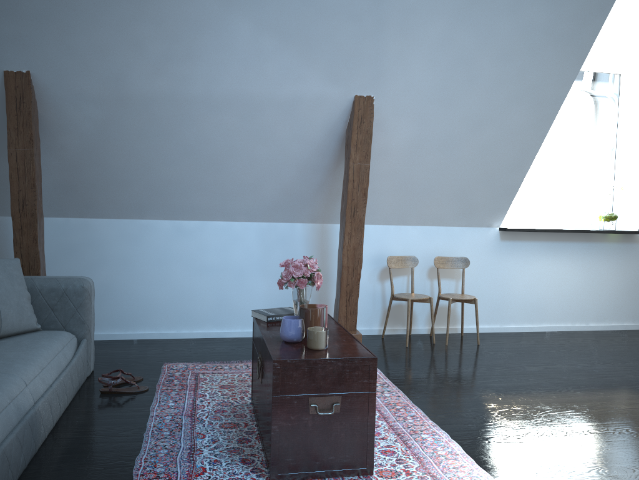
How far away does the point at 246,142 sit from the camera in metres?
3.98

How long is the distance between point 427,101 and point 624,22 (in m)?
1.78

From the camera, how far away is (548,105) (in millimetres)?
4114

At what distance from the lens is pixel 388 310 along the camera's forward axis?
4.64 m

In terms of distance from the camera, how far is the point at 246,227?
4.52m

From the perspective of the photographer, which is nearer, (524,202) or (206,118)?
(206,118)

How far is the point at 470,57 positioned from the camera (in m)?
3.75

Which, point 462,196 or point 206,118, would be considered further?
point 462,196

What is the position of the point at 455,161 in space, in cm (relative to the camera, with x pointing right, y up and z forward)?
(107, 62, 437)

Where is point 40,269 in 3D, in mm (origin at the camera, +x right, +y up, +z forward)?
(-1858, -194, 3691)

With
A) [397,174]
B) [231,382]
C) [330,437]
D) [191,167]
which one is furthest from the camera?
[397,174]

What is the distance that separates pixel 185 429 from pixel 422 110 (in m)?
2.66

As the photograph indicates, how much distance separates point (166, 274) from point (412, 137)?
7.21ft

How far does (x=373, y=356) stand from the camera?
2.24 m

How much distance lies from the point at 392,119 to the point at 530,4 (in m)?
1.14

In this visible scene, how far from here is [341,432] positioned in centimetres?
222

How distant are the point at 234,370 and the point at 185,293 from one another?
3.52 ft

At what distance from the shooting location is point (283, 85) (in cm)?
371

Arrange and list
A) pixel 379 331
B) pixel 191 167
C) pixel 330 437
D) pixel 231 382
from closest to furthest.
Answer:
1. pixel 330 437
2. pixel 231 382
3. pixel 191 167
4. pixel 379 331

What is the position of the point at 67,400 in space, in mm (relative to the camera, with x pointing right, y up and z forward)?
(-1305, -831, 2861)

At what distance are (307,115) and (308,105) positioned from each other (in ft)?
0.26

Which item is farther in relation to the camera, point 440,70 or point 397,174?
point 397,174

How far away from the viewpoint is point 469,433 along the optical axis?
8.92 feet
